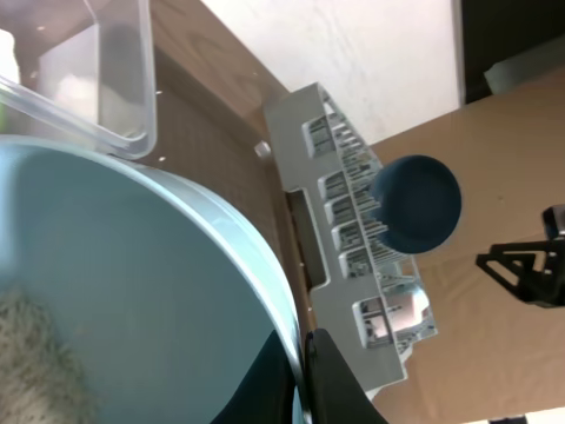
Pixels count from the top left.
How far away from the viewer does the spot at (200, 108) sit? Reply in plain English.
Relative to the camera, the spot at (200, 108) sits at a depth of 44.9 cm.

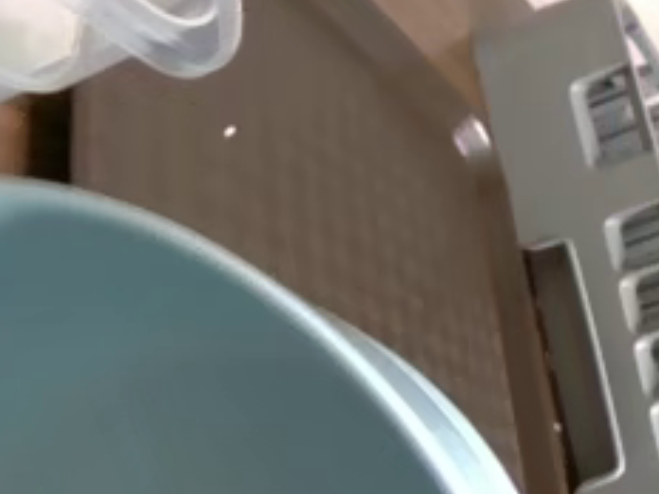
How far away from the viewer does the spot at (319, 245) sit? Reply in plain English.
Relative to the camera, the spot at (319, 245) sits at a depth of 37.8 cm.

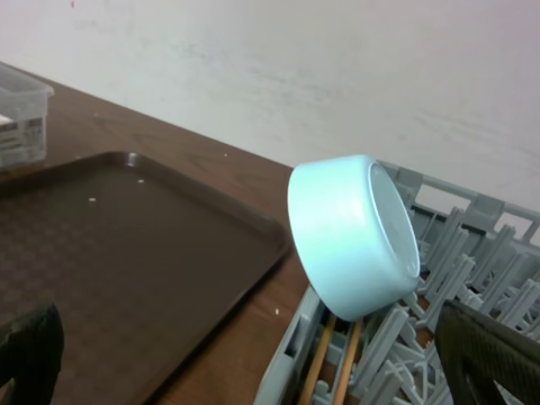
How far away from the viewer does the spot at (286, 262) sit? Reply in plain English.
Relative to the camera, the spot at (286, 262) sits at a depth of 41.2 cm.

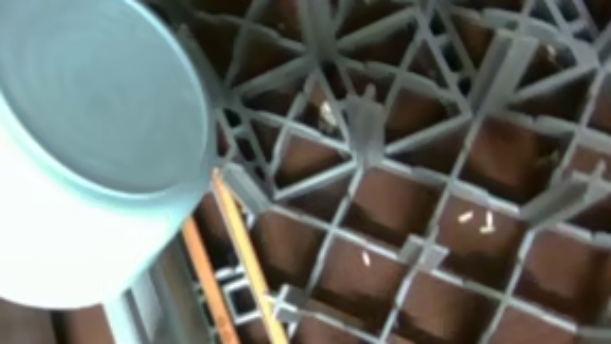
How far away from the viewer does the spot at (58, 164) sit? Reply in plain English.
Relative to the camera, the spot at (58, 164) sits at a depth of 19.1 cm.

